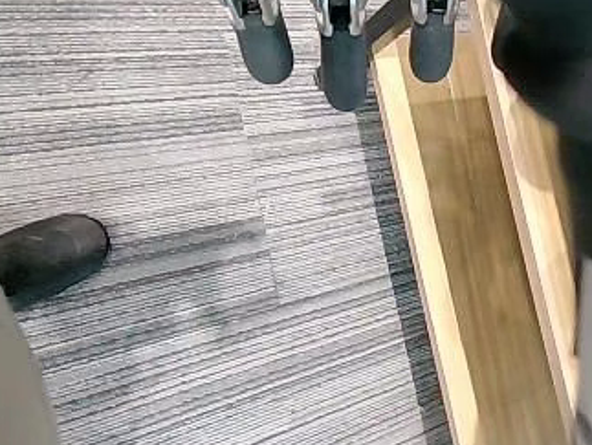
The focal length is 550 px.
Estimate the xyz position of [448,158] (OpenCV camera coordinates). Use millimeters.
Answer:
(162, -69, 567)

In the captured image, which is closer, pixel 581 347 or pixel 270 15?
pixel 581 347

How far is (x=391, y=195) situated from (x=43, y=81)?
38.1 cm

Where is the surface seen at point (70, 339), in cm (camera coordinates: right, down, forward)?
(-19.6, 10.2, 53.0)

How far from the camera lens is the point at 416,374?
65.6cm

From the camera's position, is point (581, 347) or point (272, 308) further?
point (272, 308)

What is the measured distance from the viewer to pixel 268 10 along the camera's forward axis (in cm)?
13.3

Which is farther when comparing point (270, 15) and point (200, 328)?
point (200, 328)

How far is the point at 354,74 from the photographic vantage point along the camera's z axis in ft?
0.493

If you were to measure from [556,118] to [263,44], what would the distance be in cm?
9.8

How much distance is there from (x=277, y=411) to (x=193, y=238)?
19.8 cm

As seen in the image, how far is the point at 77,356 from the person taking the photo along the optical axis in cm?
53.2

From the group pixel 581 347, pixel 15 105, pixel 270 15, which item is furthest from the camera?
pixel 15 105

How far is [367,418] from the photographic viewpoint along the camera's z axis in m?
0.629

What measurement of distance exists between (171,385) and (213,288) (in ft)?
0.317

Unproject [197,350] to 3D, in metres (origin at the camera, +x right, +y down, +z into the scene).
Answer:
(-0.094, 0.124, 0.569)

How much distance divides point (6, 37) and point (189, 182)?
205 millimetres

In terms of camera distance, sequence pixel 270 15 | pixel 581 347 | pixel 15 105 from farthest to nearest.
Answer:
pixel 15 105 → pixel 270 15 → pixel 581 347

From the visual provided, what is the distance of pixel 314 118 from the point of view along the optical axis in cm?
63.1

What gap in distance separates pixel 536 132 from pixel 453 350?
261 millimetres

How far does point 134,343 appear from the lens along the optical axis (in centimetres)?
54.9

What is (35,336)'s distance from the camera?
0.521 metres

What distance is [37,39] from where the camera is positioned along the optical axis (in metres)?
0.534
